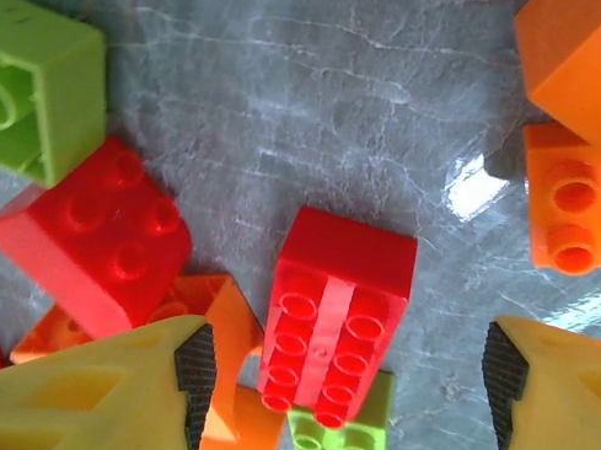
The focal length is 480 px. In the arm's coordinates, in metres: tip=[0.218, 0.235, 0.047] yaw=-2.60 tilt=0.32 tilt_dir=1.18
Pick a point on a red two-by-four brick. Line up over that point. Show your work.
Red two-by-four brick: at (334, 320)
Where the gripper would land: (372, 254)
Gap right in the image ≈ -0.006 m
Gap up in the image ≈ -0.016 m
Image right, in the arm's axes = (cos(yaw), sin(yaw)) = (cos(-2.60), sin(-2.60)) = (-0.857, -0.516)
Image up, in the arm's axes = (-sin(yaw), cos(yaw)) = (0.516, -0.857)
Move = gap right · image right + gap up · image up = -0.006 · (-0.857, -0.516) + (-0.016) · (0.516, -0.857) = (-0.003, 0.017) m
Goal = tip + move = (0.218, 0.235) + (-0.003, 0.017) = (0.215, 0.252) m
Distance to move = √((-0.003)² + 0.017²) = 0.017 m
Lined up before moving (within 0.02 m)? 0.017 < 0.02, so yes
